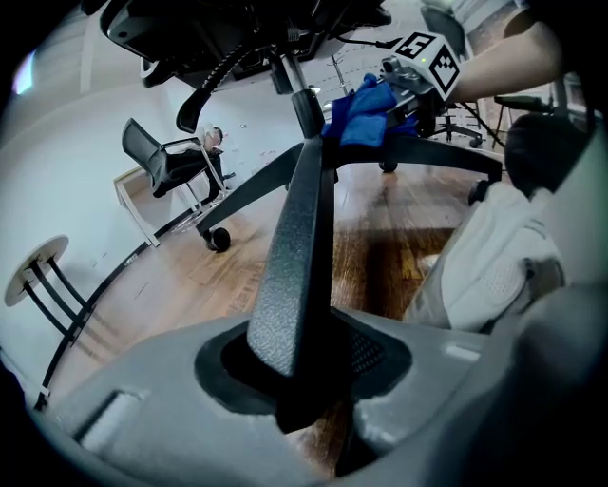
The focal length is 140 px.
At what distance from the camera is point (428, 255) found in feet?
0.512

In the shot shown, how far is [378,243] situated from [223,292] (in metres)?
0.274

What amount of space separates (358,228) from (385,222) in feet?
0.168

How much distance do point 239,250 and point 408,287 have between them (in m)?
0.340

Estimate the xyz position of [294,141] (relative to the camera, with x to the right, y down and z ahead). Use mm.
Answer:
(-251, -2691, 3411)

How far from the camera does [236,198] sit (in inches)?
8.82

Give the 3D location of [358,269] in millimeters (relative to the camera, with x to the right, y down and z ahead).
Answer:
(72, 37, 183)

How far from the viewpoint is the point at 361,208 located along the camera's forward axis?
30.8cm

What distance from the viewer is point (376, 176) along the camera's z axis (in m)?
0.453

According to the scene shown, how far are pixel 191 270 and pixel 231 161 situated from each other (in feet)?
9.883

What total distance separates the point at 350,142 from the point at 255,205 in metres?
0.560

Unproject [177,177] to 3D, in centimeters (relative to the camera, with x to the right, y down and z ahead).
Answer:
(-93.8, -47.5, 80.9)

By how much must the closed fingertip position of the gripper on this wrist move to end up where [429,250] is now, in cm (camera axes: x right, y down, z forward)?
(16.3, -4.1, 5.0)

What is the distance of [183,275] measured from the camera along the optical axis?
0.339 meters

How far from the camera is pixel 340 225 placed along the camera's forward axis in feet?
0.919

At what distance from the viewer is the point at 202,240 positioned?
529 millimetres

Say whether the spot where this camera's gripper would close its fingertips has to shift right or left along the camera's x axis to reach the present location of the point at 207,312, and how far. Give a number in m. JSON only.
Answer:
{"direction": "left", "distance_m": 0.171}

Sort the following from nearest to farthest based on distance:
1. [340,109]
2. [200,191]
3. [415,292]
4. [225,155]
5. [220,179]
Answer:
[415,292] < [340,109] < [220,179] < [200,191] < [225,155]

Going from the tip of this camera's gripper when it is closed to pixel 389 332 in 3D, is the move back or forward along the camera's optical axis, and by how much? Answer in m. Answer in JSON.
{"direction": "back", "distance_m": 0.052}

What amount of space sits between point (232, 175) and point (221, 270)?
2642 mm

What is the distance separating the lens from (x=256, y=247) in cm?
31.9

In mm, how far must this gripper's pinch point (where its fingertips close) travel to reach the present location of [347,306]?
58

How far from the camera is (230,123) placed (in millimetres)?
2297

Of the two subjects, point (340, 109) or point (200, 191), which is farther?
point (200, 191)

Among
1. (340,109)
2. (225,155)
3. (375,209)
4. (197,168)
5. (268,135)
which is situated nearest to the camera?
(340,109)

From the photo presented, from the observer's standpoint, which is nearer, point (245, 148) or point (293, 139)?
point (245, 148)

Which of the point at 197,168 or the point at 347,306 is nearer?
the point at 347,306
